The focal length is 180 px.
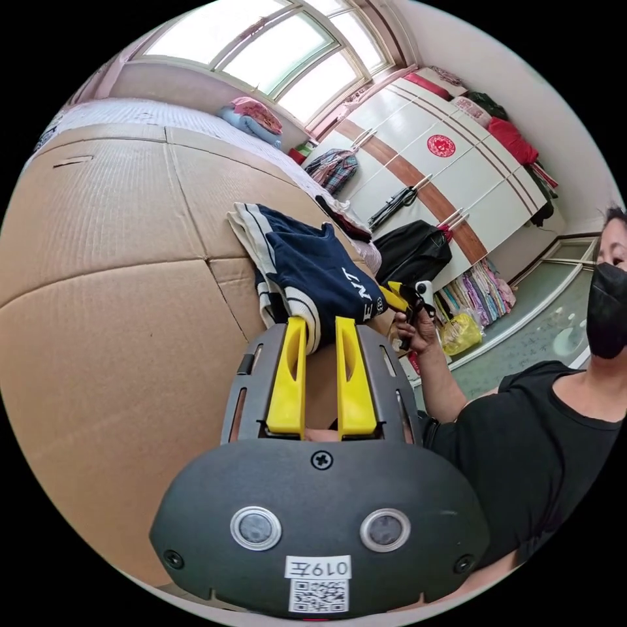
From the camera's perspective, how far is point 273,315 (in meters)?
0.258

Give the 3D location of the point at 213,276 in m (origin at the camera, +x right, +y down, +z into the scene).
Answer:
(-0.147, -0.058, 0.232)

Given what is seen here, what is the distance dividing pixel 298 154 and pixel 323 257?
324.7 centimetres

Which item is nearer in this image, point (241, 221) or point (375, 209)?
point (241, 221)

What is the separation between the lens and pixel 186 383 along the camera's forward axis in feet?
0.465

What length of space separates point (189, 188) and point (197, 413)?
16.55 inches

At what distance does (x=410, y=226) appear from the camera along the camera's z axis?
1.920m

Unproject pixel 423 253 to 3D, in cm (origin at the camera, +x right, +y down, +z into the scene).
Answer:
(125.1, -75.5, 187.7)

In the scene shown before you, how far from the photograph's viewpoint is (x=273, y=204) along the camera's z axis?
1.671ft

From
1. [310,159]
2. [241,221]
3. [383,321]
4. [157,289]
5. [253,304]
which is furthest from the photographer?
[310,159]

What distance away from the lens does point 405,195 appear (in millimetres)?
1886

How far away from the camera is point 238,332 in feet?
0.702

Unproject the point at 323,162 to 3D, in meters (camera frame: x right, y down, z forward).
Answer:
(0.092, -2.237, 2.111)

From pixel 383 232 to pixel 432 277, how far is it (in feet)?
2.862

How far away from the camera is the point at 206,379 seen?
15.8 cm

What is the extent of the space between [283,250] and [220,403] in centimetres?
22.4

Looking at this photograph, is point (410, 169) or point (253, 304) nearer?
point (253, 304)

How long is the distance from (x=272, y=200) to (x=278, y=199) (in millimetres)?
57

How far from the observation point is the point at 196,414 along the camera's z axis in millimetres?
133

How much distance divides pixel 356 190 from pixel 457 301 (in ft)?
6.776

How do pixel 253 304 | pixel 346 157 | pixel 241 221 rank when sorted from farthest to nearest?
pixel 346 157, pixel 241 221, pixel 253 304

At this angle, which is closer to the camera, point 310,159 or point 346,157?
point 346,157

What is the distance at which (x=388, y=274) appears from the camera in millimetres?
2130
